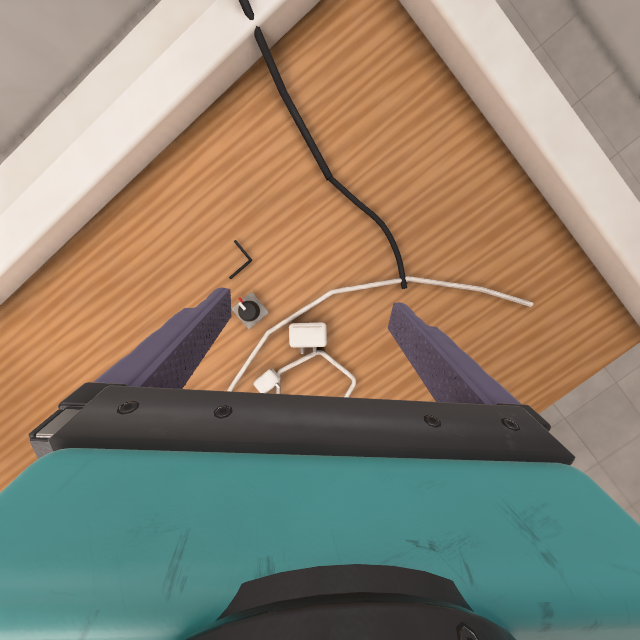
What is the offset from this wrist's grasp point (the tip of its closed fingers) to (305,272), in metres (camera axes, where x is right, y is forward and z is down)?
(-0.025, 0.335, -0.092)

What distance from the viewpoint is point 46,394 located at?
0.588m

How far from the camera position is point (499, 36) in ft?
1.427

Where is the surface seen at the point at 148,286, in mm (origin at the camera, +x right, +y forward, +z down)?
(-371, 557, -72)

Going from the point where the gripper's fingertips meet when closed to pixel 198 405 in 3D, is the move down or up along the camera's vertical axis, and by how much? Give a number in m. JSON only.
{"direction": "down", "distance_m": 0.032}

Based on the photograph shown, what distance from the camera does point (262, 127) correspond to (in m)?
0.518

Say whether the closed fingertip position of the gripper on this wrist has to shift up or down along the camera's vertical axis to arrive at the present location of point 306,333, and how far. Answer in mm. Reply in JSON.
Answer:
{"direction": "down", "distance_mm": 36}

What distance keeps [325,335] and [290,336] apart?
72 mm

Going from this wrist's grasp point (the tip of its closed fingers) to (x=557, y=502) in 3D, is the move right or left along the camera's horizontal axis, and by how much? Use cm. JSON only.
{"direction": "right", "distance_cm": 5.6}

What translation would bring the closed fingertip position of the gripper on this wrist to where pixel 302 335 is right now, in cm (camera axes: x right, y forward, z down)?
(-3.0, 31.8, 4.0)

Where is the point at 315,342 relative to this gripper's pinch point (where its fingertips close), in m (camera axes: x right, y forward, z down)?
(-0.003, 0.318, 0.055)

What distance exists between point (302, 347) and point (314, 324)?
5.5 centimetres

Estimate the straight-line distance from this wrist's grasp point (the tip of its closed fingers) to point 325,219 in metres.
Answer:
0.380

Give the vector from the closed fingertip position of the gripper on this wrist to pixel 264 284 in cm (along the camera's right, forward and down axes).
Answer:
(-11.2, 34.0, -6.7)

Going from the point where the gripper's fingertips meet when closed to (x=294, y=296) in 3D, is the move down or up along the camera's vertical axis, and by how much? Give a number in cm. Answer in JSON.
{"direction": "up", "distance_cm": 4.1}

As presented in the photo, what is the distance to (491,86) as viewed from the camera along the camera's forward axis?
451 mm

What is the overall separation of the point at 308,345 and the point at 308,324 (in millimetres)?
43

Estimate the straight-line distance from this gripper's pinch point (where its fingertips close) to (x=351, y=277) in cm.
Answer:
35.0

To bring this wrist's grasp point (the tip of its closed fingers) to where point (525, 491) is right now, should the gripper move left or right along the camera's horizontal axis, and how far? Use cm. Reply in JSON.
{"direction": "right", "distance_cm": 5.1}

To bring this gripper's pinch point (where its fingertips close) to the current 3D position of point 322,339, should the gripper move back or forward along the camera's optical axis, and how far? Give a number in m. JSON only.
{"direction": "forward", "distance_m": 0.317}
